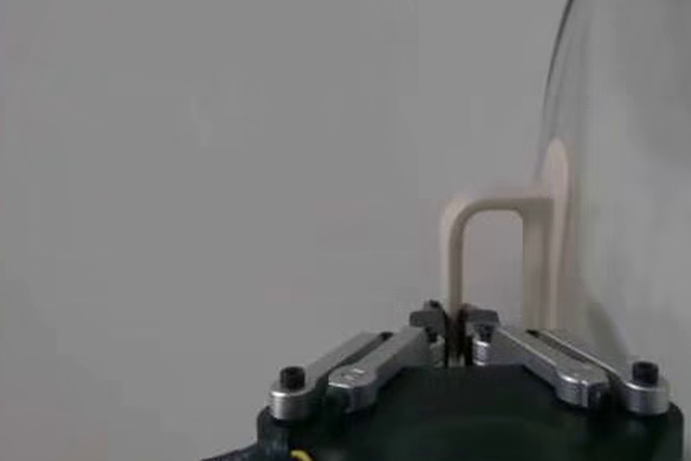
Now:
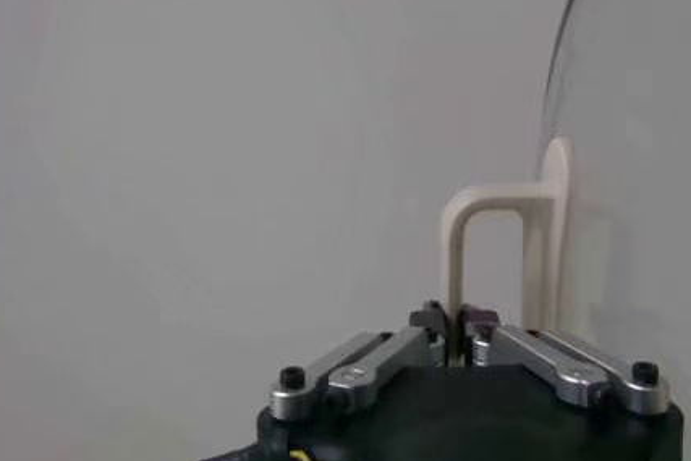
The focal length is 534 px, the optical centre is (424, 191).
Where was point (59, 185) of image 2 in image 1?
out of view
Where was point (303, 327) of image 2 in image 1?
[91, 168]
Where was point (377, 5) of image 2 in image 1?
out of view
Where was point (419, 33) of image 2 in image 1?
out of view
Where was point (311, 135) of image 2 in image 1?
out of view
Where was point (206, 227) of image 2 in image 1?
out of view
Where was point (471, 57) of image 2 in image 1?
out of view
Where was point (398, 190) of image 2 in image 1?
out of view
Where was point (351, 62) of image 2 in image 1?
out of view
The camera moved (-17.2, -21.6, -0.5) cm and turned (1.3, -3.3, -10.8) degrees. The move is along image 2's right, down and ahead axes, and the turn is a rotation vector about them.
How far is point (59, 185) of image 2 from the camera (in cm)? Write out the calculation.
Same point in image 1: out of view, so can't triangulate
Depth by eye ≈ 55.4 cm
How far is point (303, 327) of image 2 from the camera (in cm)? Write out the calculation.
Same point in image 1: (91, 168)
Lens distortion: small
With the camera's turn undone = (91, 168) rotated by (-1.3, 3.3, 10.8) degrees = (141, 124)
Shift in y = 124 − 327 = -203 px
Pixels from centre = 124 − 191 = -67 px
Depth = (focal length × move down − pixels from centre × move ahead) ÷ shift = (534 × (-21.6) − (-67) × (-0.5)) ÷ (-203) = (-11534.4 − 33.5) ÷ (-203) = -11567.9 ÷ (-203) = 57.0 cm
